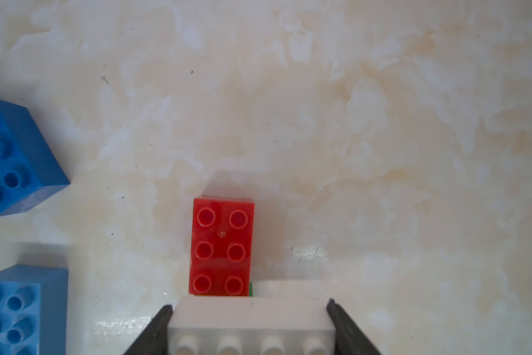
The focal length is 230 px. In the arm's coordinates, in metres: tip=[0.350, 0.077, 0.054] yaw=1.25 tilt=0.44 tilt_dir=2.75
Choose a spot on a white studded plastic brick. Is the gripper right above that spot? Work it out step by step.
White studded plastic brick: pixel (250, 334)
Where the gripper would land: (251, 323)
Offset right in the image ≈ -0.001 m
Offset up in the image ≈ 0.007 m (measured parallel to the ground, though from here the point appears below the landing spot)
Image right, in the arm's axes = (cos(yaw), sin(yaw)) = (cos(1.25), sin(1.25)) = (0.315, 0.949)
Image up, in the arm's axes = (-sin(yaw), cos(yaw)) = (-0.949, 0.315)
Move = offset right * image right + offset up * image up = -0.001 * (0.315, 0.949) + 0.007 * (-0.949, 0.315) = (-0.007, 0.001) m
Goal = tip + move = (0.350, 0.077) + (-0.007, 0.001) = (0.343, 0.078) m
Length of the move = sqrt((-0.007)^2 + 0.001^2) = 0.007 m
Lined up (within 0.02 m)? 0.007 < 0.02, so yes
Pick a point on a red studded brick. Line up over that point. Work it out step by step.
Red studded brick: pixel (223, 247)
Where the gripper would land: (251, 323)
Offset right in the image ≈ -0.014 m
Offset up in the image ≈ 0.024 m
Image right, in the arm's axes = (cos(yaw), sin(yaw)) = (cos(1.25), sin(1.25)) = (0.315, 0.949)
Image up, in the arm's axes = (-sin(yaw), cos(yaw)) = (-0.949, 0.315)
Move = offset right * image right + offset up * image up = -0.014 * (0.315, 0.949) + 0.024 * (-0.949, 0.315) = (-0.027, -0.006) m
Goal = tip + move = (0.350, 0.077) + (-0.027, -0.006) = (0.323, 0.071) m
Length of the move = sqrt((-0.027)^2 + (-0.006)^2) = 0.028 m
Already lined up (within 0.02 m)? 0.028 >= 0.02, so no
